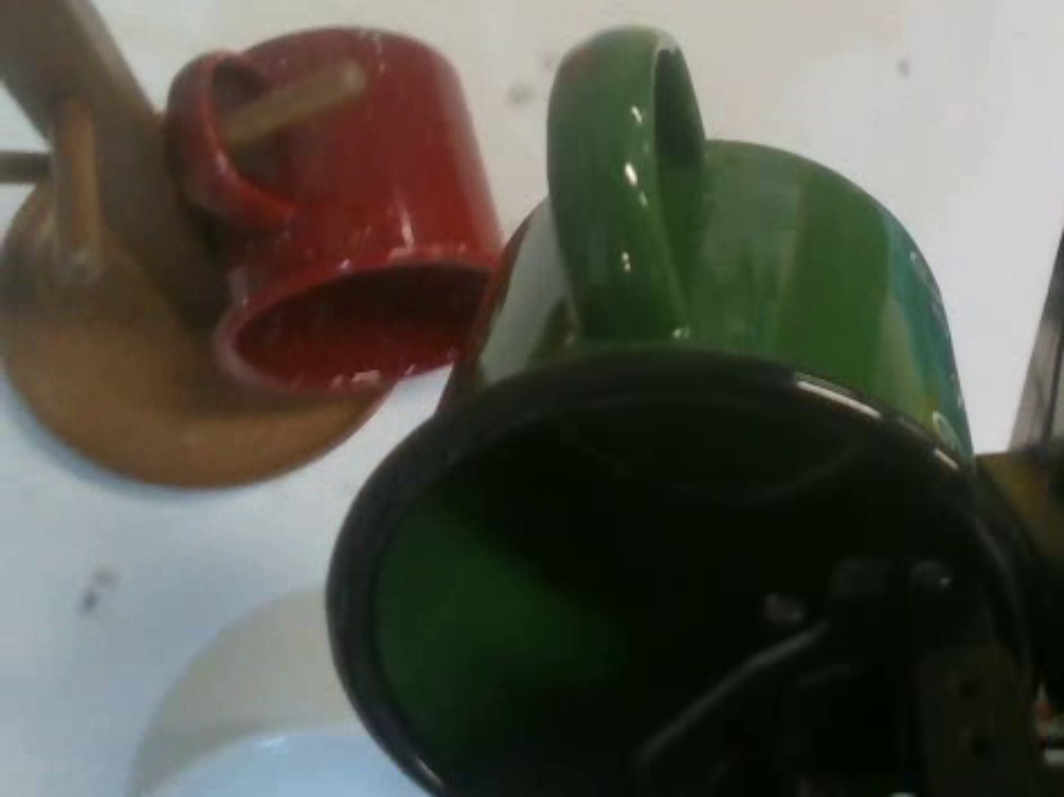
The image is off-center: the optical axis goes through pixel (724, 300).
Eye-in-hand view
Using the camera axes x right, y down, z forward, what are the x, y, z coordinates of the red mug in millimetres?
(-108, -24, 398)

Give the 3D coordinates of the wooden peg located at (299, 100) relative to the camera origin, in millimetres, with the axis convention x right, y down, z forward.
(-115, -54, 372)

